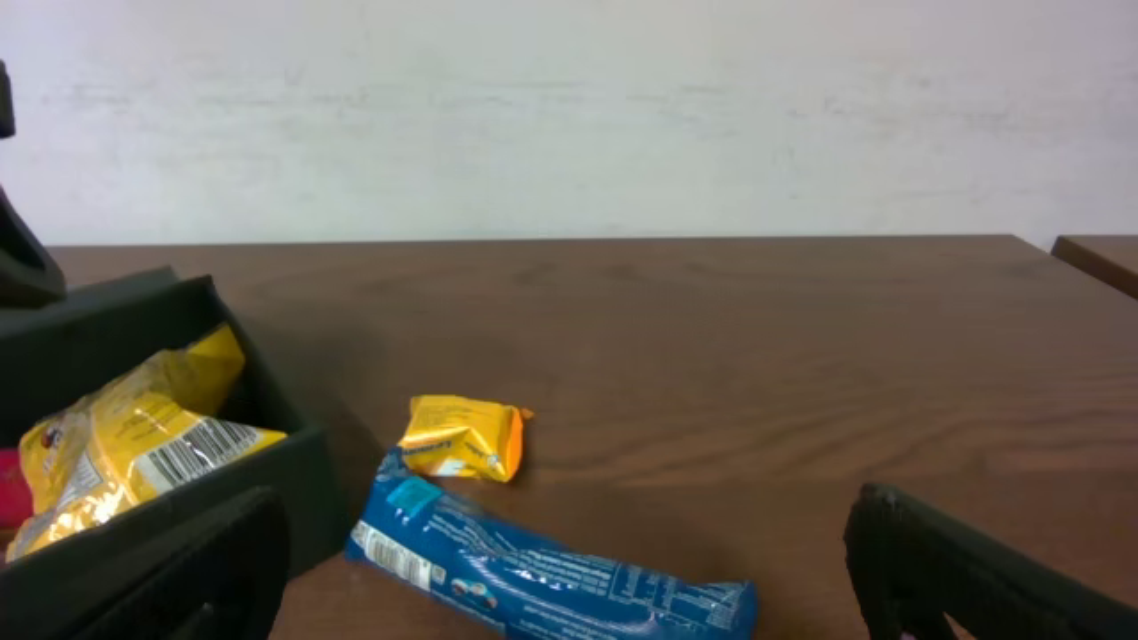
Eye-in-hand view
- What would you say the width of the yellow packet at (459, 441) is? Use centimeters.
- Best guess: 4.1 centimeters.
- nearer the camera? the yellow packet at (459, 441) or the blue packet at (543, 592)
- The blue packet is the nearer one.
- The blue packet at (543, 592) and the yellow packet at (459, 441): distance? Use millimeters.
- The distance is about 106 millimeters.
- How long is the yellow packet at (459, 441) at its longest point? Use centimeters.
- 6.1 centimeters.
